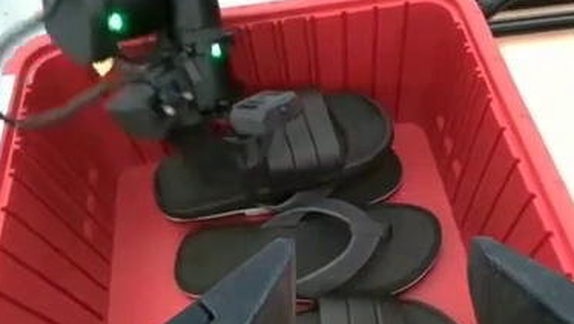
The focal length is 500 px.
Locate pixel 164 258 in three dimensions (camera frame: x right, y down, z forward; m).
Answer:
(-0.130, 0.105, 0.551)

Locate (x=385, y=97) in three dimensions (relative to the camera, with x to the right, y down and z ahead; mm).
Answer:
(114, -74, 561)

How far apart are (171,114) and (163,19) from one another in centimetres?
7.4

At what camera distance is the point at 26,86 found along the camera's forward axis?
45.2 centimetres

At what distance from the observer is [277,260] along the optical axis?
0.092 metres

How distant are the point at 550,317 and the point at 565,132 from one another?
2.060ft

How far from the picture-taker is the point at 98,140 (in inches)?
21.64

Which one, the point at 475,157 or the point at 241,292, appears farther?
the point at 475,157

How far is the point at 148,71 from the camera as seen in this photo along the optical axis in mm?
413

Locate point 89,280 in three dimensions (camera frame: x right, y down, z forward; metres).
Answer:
(-0.188, 0.114, 0.498)

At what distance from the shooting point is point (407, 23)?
485 millimetres

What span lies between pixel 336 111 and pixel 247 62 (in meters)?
0.107

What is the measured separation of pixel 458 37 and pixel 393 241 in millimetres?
213

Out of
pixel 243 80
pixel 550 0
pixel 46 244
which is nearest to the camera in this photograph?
pixel 46 244

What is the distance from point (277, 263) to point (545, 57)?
0.718 metres

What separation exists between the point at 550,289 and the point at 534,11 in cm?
76.5

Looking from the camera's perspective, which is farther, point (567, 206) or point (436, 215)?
point (436, 215)

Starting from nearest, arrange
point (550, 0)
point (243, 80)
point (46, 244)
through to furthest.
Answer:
point (46, 244), point (243, 80), point (550, 0)

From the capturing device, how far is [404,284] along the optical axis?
0.483 meters

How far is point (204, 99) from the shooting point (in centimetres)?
42.5

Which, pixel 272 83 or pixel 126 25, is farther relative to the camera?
pixel 272 83

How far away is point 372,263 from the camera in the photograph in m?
0.493

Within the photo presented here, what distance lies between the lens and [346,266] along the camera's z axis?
47.0 centimetres
